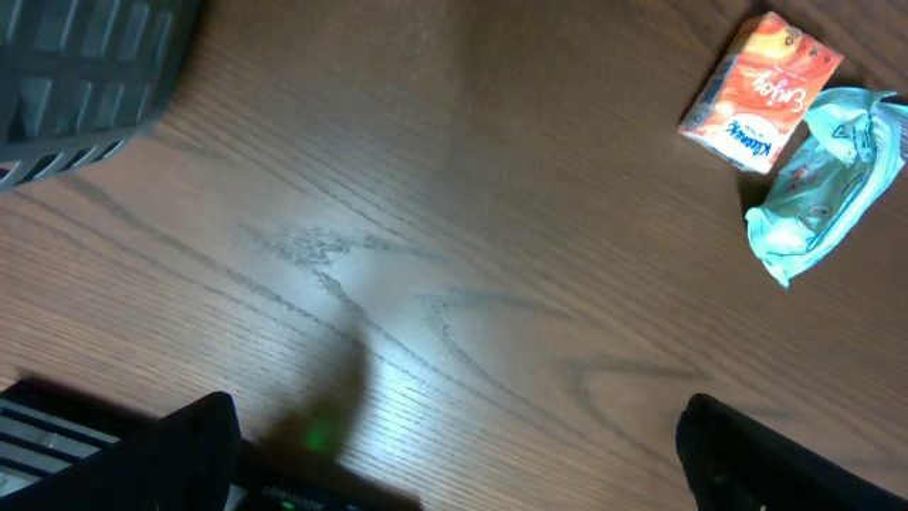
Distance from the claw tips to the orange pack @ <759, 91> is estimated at 26.5 cm.
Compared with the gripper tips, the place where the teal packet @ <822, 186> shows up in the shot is higher.
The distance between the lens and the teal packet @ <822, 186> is 27.5 cm.
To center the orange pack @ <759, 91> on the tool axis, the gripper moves 16.9 cm to the right and 4.2 cm up.
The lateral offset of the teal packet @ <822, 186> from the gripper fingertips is 22.1 cm to the right.
